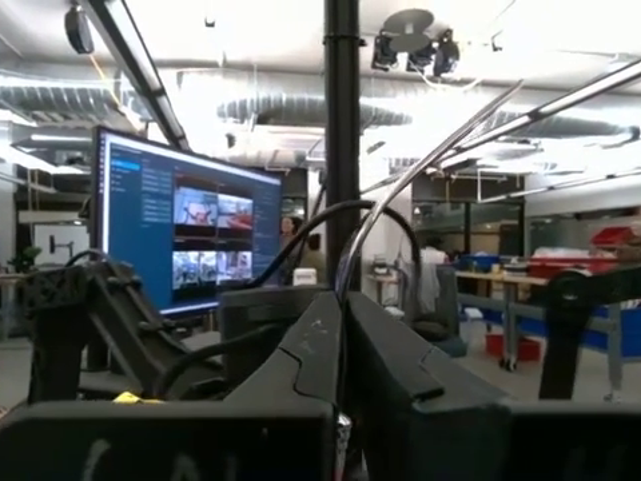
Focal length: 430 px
**Question:** The spot at 42,74 and the spot at 253,265: which is further from the camera? Answer in JSON.
**Answer:** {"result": "spot at 42,74"}

**Question:** How far does the camera sit from the spot at 546,28? [m] Round it. Answer in JSON.
**Answer:** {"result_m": 3.4}

**Question:** What's the camera depth reading for the spot at 375,56? [m] Round it. Answer in JSON.
**Answer:** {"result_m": 3.5}

**Question:** What's the depth of the spot at 44,126 in this frame? [m] Round it. Answer in JSON.
**Answer:** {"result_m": 4.7}

**Question:** Am I right that the spot at 62,19 is closer to the camera than the spot at 389,342, or not? Answer in JSON.
**Answer:** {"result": false}

